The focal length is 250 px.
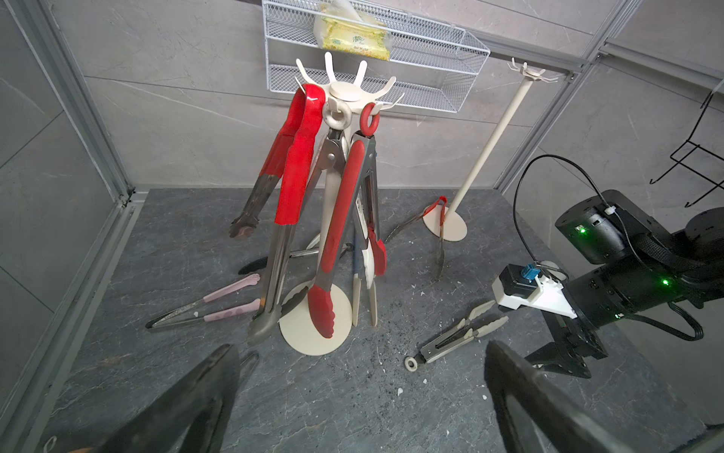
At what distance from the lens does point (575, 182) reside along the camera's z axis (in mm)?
768

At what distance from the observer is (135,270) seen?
18.69 inches

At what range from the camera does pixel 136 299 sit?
442 millimetres

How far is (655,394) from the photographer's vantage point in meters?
0.532

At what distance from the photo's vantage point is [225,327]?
1.450 ft

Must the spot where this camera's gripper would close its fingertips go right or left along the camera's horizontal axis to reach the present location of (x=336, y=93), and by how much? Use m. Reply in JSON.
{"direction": "left", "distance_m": 0.020}

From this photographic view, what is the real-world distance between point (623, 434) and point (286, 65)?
0.939 metres

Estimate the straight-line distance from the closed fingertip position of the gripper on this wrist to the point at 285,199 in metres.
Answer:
0.168

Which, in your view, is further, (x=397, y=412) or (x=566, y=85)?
(x=566, y=85)

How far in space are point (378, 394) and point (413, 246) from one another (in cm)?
33.8

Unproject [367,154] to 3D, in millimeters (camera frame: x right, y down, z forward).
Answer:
(5, -48, 211)

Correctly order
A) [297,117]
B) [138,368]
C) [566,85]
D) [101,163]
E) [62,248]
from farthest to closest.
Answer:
[566,85] > [101,163] > [62,248] > [138,368] > [297,117]

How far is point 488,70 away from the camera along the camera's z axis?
675 mm

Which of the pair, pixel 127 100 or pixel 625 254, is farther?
pixel 127 100

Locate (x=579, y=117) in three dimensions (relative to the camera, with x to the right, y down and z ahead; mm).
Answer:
(644, -271, 745)

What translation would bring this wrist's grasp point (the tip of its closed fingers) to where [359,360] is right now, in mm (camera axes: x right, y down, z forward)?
(-4, 191, 358)

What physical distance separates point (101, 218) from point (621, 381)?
3.862 ft

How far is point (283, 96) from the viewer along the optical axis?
58.8cm

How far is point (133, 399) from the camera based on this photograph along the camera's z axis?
0.355 metres

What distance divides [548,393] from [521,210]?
102.2cm

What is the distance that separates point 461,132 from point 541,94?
0.854 feet

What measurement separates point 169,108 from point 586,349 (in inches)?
32.24

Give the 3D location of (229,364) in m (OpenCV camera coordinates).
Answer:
(-0.047, 0.050, 0.090)

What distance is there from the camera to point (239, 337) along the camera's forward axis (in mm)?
436

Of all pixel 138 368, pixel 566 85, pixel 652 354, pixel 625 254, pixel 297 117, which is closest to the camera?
pixel 297 117

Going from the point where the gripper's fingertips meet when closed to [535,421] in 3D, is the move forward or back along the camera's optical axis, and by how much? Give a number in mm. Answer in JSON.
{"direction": "back", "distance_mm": 25}

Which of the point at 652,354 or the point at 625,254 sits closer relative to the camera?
the point at 625,254
